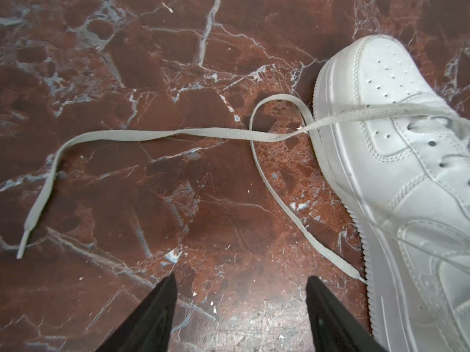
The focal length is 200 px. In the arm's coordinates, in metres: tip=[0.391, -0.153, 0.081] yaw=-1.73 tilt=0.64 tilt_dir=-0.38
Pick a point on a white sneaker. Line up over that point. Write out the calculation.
White sneaker: at (428, 201)
Where the gripper would land: (224, 255)
Error right in the image ≈ 0.114 m
Error up in the image ≈ 0.040 m
Image right, in the arm's axes = (cos(yaw), sin(yaw)) = (cos(-1.73), sin(-1.73)) = (-0.159, -0.987)
Image up, in the arm's axes = (-sin(yaw), cos(yaw)) = (0.987, -0.159)
Move = error right × image right + error up × image up = 0.114 × (-0.159, -0.987) + 0.040 × (0.987, -0.159) = (0.021, -0.119) m
Goal = tip + move = (0.391, -0.153) + (0.021, -0.119) = (0.412, -0.272) m
Length of the move = √(0.021² + (-0.119)²) = 0.121 m
Already lined up (within 0.02 m)? 0.121 ≥ 0.02, so no
